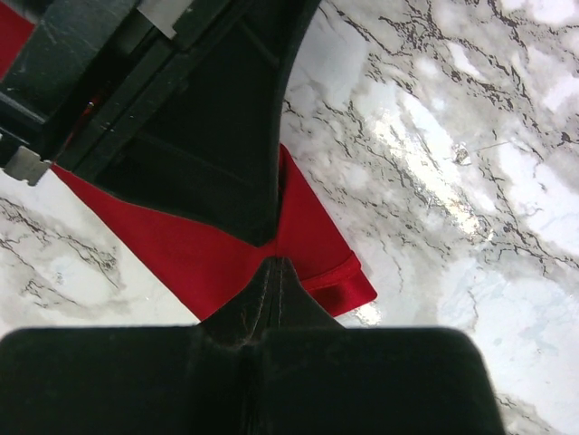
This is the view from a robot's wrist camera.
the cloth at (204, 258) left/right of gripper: left
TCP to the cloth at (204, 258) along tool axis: 1.5 cm
